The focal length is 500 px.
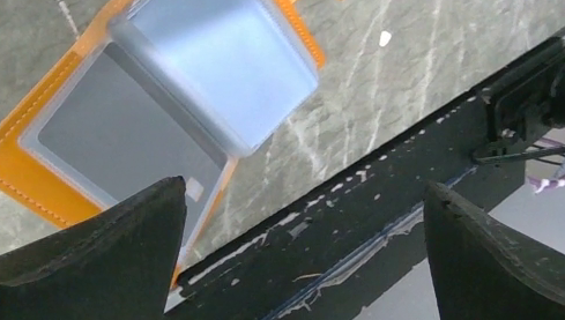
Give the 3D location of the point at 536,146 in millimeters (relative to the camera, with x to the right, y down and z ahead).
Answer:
(239, -13, 449)

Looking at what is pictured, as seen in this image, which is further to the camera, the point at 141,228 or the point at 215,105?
the point at 215,105

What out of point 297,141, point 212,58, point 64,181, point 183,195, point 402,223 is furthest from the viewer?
point 402,223

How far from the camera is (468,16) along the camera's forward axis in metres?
0.357

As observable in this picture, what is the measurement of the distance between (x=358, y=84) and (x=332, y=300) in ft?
0.517

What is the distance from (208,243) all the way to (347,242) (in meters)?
0.111

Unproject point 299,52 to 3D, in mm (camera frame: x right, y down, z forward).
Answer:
(10, -57, 260)

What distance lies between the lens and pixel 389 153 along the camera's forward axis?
0.355 meters

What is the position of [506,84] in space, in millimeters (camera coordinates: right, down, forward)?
(191, -64, 407)

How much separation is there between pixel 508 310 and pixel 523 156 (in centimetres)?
37.6

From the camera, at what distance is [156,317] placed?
129 millimetres

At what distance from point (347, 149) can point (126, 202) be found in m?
0.224

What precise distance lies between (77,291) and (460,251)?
0.076 metres

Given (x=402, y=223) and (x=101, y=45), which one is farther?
(x=402, y=223)

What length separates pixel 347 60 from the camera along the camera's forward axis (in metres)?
0.306

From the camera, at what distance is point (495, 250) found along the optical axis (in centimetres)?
8.9

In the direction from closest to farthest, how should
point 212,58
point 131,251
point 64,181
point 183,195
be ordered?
point 131,251 < point 183,195 < point 64,181 < point 212,58

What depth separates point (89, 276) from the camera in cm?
9.3

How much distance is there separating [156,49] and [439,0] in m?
0.208

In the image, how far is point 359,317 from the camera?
391 millimetres

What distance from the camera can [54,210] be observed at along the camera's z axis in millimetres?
204

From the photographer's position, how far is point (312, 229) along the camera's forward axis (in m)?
0.336

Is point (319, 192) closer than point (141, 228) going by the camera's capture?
No
